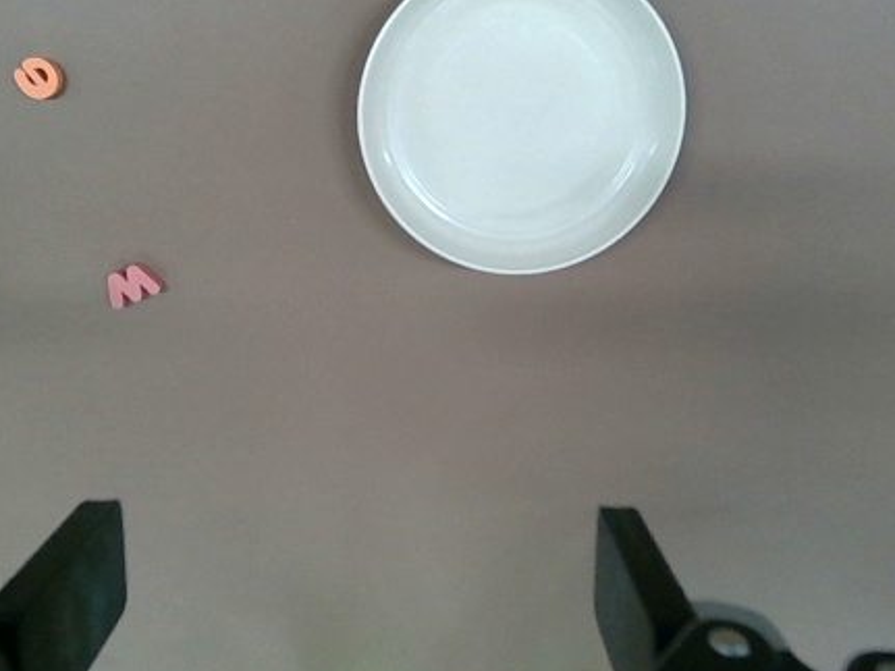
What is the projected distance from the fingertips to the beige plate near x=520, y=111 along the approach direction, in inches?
13.9
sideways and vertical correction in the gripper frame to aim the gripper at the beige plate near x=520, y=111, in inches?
right: 3.0, up: 3.7
